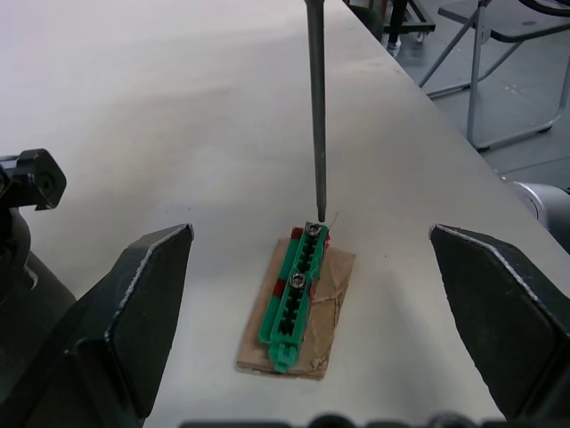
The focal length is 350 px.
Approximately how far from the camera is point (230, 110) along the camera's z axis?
0.655 feet

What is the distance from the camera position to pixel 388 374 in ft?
0.325

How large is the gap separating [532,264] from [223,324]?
8.4 cm

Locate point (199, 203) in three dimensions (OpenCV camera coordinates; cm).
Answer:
(-3.6, -0.4, 14.9)

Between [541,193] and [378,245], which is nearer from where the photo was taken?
[378,245]

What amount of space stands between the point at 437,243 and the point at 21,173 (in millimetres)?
106

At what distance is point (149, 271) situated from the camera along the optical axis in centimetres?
7.1

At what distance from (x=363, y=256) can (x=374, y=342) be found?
0.031 m

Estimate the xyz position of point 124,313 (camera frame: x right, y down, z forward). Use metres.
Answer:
(-0.028, 0.017, 0.061)

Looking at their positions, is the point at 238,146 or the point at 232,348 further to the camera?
the point at 238,146

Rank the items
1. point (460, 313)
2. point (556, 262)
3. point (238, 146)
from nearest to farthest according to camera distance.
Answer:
point (460, 313), point (556, 262), point (238, 146)

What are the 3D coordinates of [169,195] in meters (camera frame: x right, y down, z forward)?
(-0.050, -0.008, 0.153)

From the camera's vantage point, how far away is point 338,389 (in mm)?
98

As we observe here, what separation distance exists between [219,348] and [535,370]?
79 mm

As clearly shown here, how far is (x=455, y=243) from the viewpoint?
0.295 feet

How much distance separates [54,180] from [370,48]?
9.14 inches

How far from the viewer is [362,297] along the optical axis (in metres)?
0.116

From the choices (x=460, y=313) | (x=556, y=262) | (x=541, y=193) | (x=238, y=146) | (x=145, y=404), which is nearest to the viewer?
(x=145, y=404)

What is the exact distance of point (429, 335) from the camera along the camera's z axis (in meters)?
0.106

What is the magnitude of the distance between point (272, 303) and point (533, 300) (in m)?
0.067

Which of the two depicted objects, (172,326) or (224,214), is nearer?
(172,326)

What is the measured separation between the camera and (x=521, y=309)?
6.5 centimetres

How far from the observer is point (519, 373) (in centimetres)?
6.6
